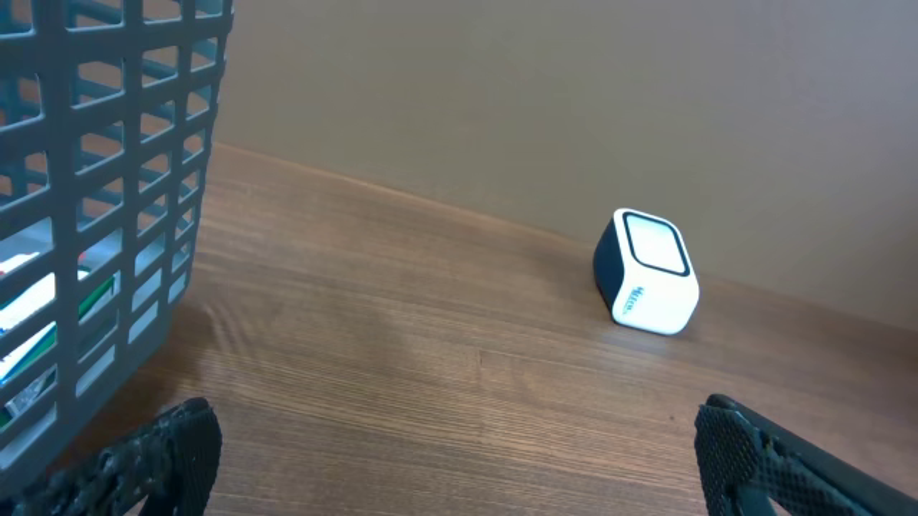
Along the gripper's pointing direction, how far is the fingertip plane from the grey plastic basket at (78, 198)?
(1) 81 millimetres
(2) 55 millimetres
(1)
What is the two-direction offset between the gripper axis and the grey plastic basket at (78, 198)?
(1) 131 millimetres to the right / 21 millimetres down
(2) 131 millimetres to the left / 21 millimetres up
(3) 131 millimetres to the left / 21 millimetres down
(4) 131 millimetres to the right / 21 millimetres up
(2)
